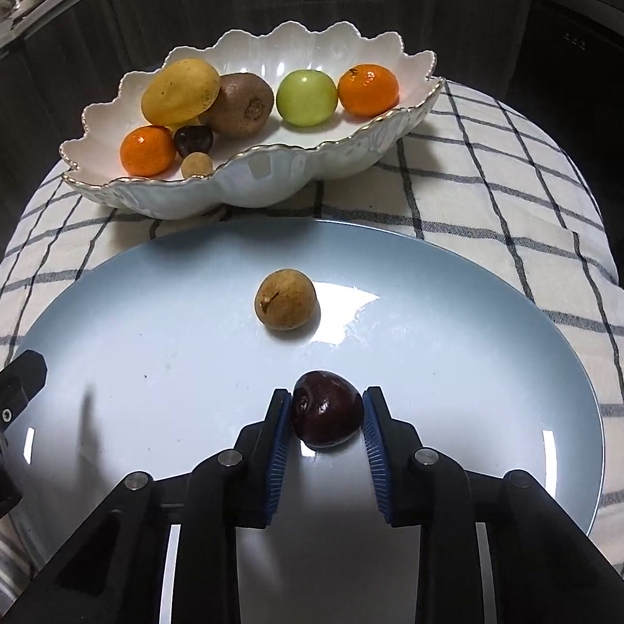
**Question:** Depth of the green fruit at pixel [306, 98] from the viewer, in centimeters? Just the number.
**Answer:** 19

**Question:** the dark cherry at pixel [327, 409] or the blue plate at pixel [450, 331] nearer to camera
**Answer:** dark cherry

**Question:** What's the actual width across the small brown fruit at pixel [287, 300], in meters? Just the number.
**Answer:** 0.03

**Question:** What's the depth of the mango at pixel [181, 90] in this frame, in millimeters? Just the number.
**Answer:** 153

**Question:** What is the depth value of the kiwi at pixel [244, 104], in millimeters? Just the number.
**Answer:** 185

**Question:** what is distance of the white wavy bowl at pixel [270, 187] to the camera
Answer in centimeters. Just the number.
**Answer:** 14

